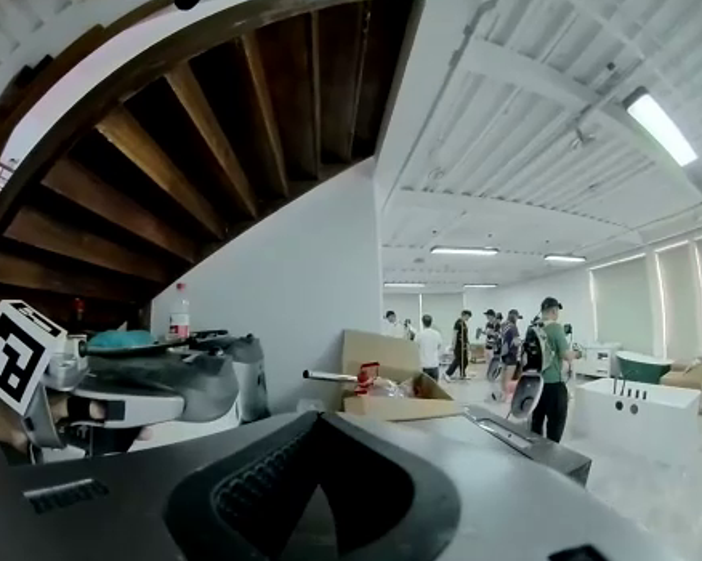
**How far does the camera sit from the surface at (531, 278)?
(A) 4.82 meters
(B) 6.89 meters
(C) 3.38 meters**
A

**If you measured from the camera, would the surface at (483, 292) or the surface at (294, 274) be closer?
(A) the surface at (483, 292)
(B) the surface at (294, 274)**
B

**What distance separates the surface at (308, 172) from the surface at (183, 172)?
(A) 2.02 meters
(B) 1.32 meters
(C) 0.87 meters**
C

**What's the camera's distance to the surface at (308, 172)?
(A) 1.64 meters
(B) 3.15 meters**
A

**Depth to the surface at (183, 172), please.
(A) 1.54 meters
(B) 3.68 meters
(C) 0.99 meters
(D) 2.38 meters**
C

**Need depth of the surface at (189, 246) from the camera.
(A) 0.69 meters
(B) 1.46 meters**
B

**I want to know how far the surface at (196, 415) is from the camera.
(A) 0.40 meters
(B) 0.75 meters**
A

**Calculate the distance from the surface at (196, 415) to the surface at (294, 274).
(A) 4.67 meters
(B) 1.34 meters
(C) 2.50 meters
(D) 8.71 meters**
B

